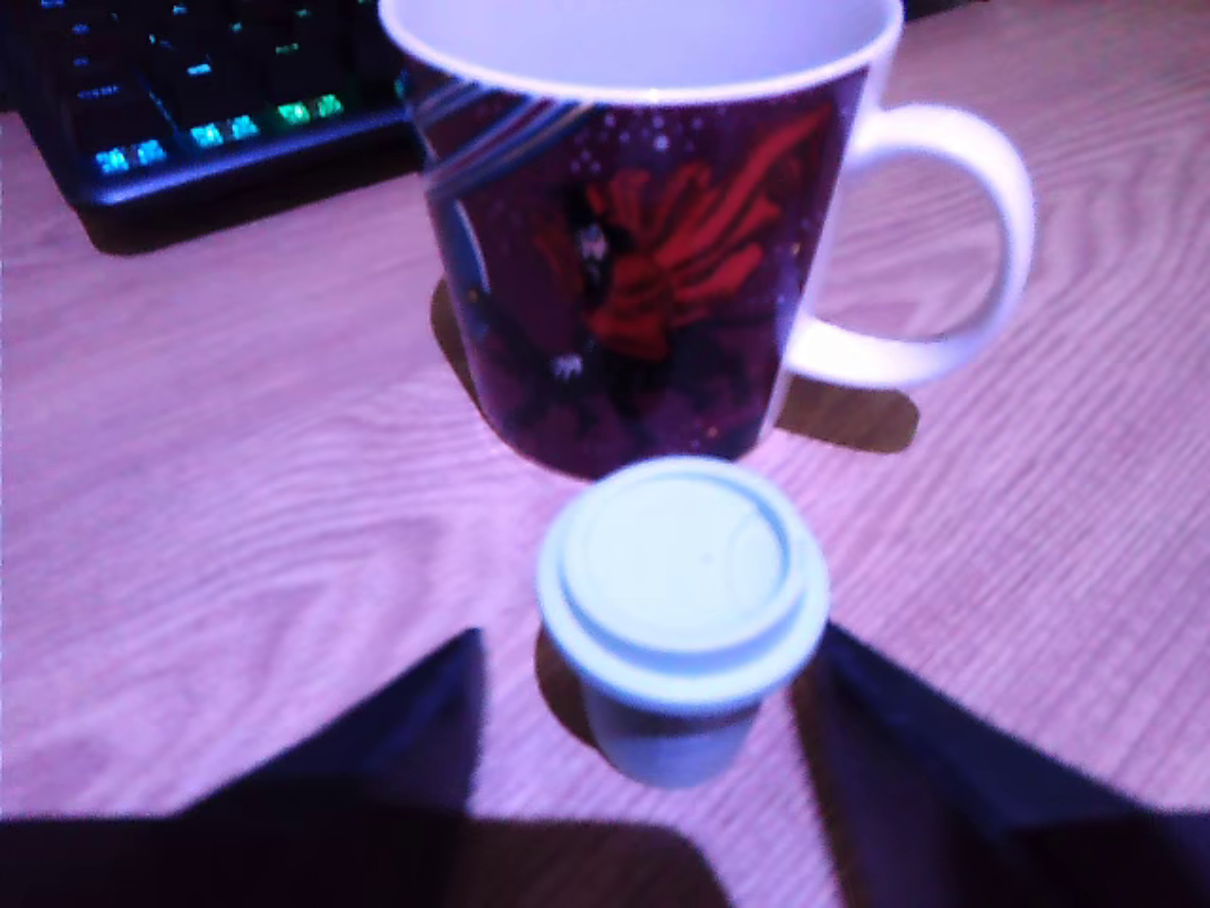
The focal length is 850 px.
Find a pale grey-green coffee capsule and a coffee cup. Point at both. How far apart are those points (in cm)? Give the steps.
Pale grey-green coffee capsule: at (681, 625), depth ~ 9.7 cm
Coffee cup: at (643, 282), depth ~ 13.1 cm
Gap in the image plane ~ 4.6 cm
Depth gap = 13.1 - 9.7 = 3.4 cm
Straight-line distance = sqrt(gap in the image plane**2 + depth gap**2) = sqrt(4.6**2 + 3.4**2) = 5.7 cm
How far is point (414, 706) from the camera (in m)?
0.101
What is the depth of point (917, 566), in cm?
15.7
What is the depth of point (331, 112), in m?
0.234
